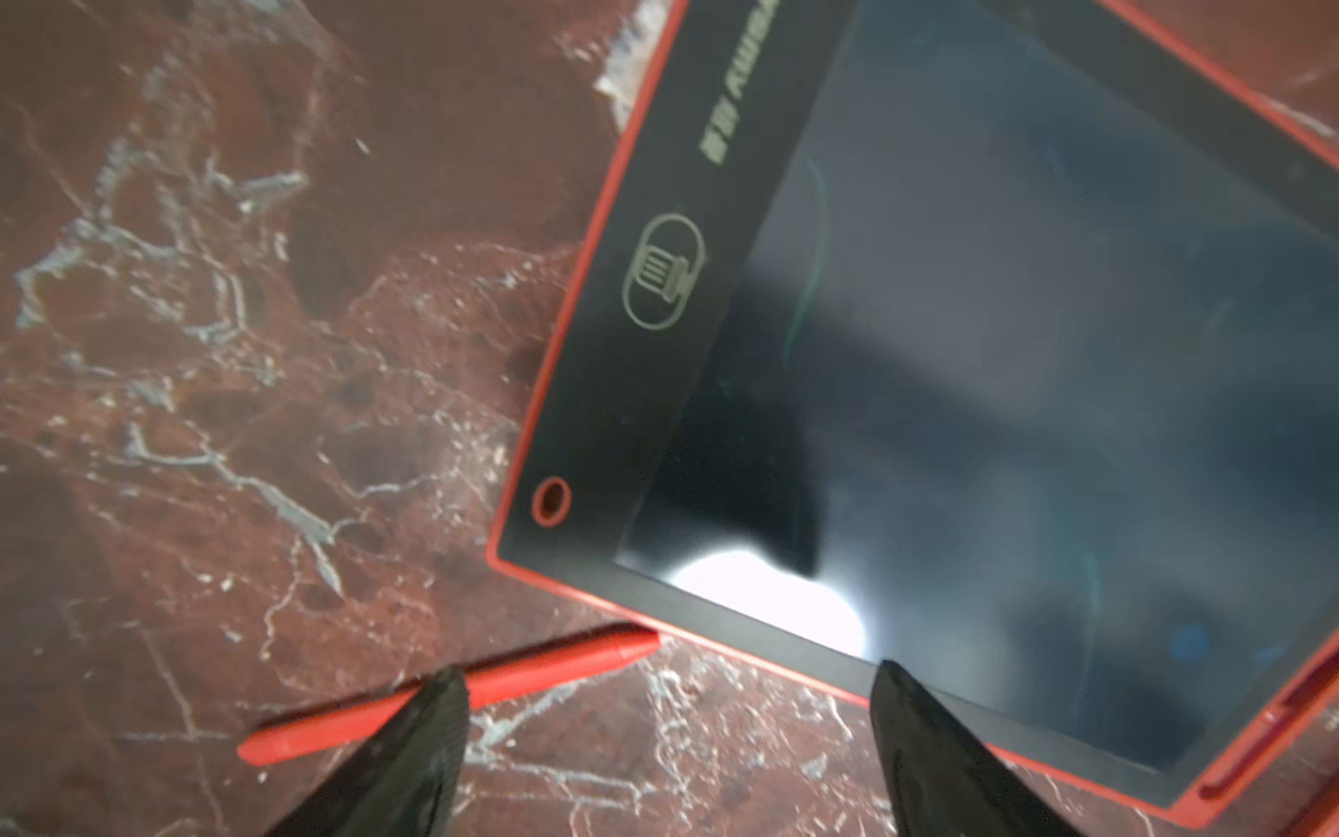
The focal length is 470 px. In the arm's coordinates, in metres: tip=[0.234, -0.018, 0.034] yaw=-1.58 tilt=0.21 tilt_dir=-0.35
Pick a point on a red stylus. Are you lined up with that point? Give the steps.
Red stylus: pixel (625, 643)
Where the gripper would land: (662, 617)
Error right in the image ≈ -0.009 m
Error up in the image ≈ -0.008 m
Image right, in the arm's axes = (cos(yaw), sin(yaw)) = (cos(-1.58), sin(-1.58)) = (-0.009, -1.000)
Image up, in the arm's axes = (-sin(yaw), cos(yaw)) = (1.000, -0.009)
Move = error right × image right + error up × image up = -0.009 × (-0.009, -1.000) + (-0.008) × (1.000, -0.009) = (-0.008, 0.009) m
New position = tip + move = (0.234, -0.018) + (-0.008, 0.009) = (0.226, -0.009) m
Distance to move = √((-0.008)² + 0.009²) = 0.012 m
Lined up (within 0.02 m)? 0.012 < 0.02, so yes
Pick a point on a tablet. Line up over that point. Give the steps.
Tablet: pixel (936, 405)
Where the gripper would land: (662, 617)
Error right in the image ≈ 0.060 m
Error up in the image ≈ 0.049 m
Image right, in the arm's axes = (cos(yaw), sin(yaw)) = (cos(-1.58), sin(-1.58)) = (-0.009, -1.000)
Image up, in the arm's axes = (-sin(yaw), cos(yaw)) = (1.000, -0.009)
Move = error right × image right + error up × image up = 0.060 × (-0.009, -1.000) + 0.049 × (1.000, -0.009) = (0.048, -0.060) m
New position = tip + move = (0.234, -0.018) + (0.048, -0.060) = (0.282, -0.078) m
Distance to move = √(0.048² + (-0.060)²) = 0.077 m
Lined up before the move (within 0.02 m)? 0.077 ≥ 0.02, so no
